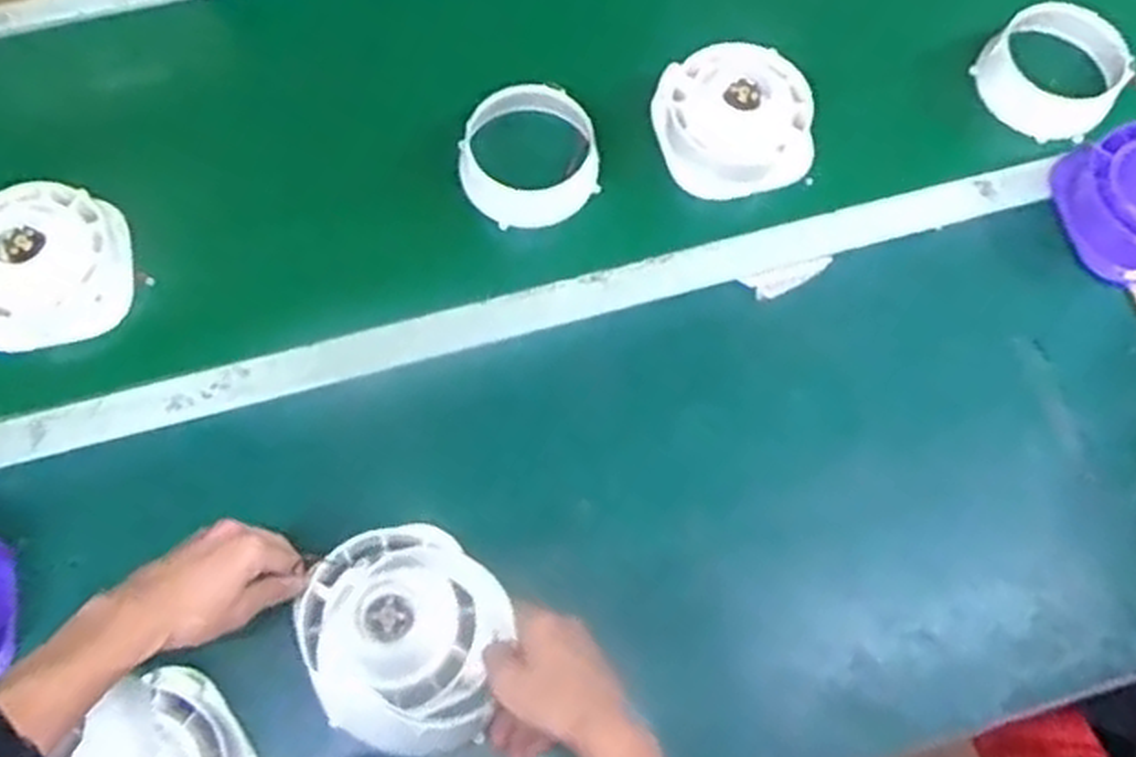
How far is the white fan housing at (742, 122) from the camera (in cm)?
94.0
